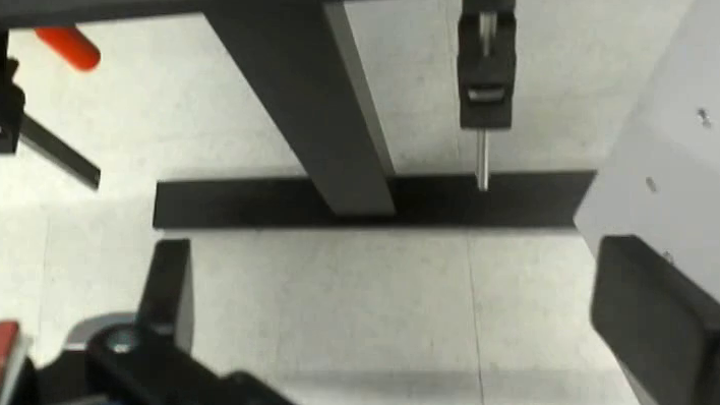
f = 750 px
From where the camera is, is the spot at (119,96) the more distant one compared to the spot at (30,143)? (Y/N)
Y

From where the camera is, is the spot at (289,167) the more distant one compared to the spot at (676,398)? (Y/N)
Y

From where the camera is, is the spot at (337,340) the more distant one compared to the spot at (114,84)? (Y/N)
N

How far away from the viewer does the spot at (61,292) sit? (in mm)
approx. 1068 mm

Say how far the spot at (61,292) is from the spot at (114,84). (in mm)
approx. 338 mm

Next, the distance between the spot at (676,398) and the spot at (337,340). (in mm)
approx. 876 mm

